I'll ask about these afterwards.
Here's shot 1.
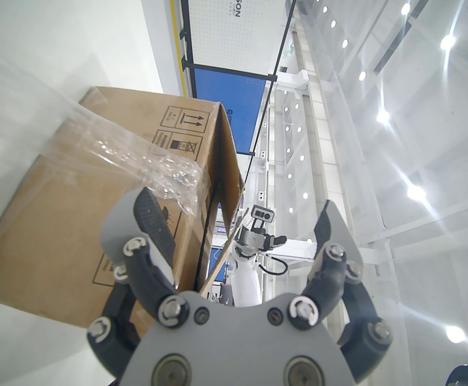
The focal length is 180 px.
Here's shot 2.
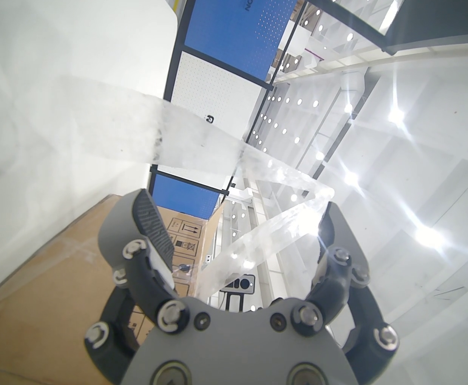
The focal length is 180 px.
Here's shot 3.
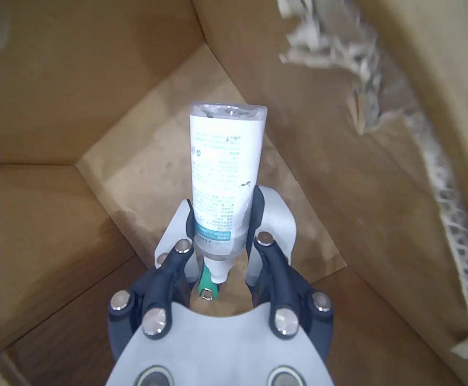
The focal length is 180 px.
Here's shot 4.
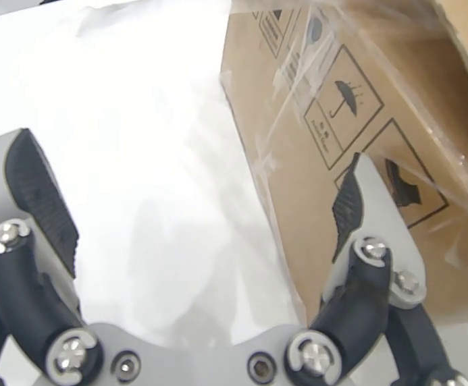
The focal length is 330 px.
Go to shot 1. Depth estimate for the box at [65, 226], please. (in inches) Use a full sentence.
The picture puts the box at [65, 226] at a depth of 5.3in.
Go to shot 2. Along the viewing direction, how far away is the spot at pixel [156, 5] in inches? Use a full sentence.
In camera coordinates, the spot at pixel [156, 5] has a depth of 8.6in.
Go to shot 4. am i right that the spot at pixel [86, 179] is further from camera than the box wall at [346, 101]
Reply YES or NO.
YES
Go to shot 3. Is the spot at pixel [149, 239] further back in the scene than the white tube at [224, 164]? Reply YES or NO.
YES
